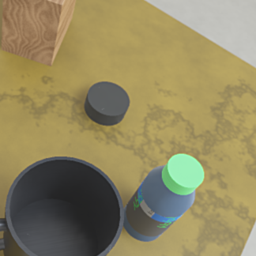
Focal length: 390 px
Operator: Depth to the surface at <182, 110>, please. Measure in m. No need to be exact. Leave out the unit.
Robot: 0.49
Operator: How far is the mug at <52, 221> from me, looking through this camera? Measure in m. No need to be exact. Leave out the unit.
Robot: 0.36
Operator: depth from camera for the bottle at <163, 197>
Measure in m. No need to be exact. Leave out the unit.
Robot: 0.32
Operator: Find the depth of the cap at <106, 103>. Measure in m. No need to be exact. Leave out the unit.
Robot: 0.44
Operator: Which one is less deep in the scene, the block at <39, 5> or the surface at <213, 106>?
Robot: block at <39, 5>
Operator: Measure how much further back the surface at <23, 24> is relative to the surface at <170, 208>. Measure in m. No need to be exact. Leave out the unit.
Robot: 0.11
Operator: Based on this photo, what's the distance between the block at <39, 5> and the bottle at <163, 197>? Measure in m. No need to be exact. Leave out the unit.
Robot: 0.24
